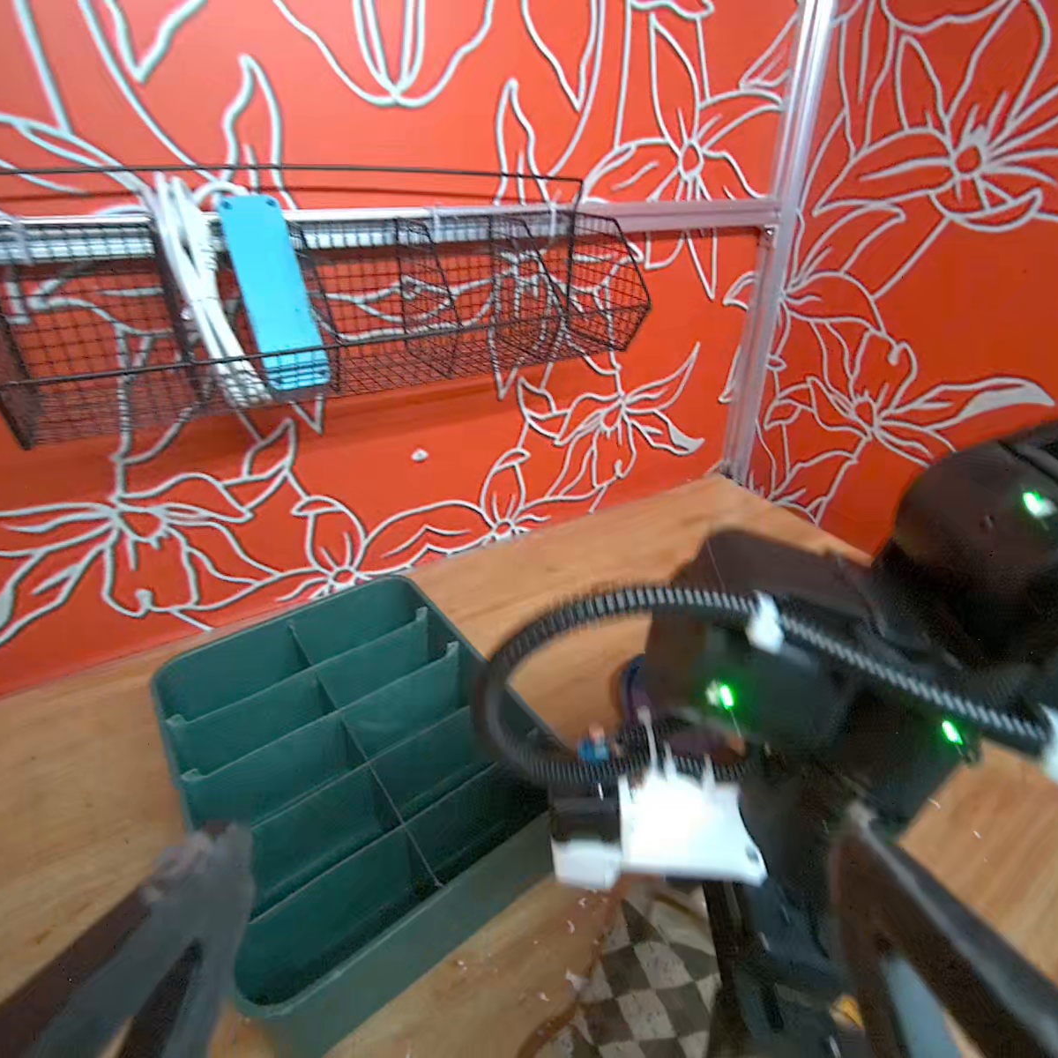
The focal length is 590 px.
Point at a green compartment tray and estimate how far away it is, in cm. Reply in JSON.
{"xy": [415, 817], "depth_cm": 41.0}
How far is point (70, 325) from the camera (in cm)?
51.1
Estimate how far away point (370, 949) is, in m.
0.330
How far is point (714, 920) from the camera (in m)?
0.259
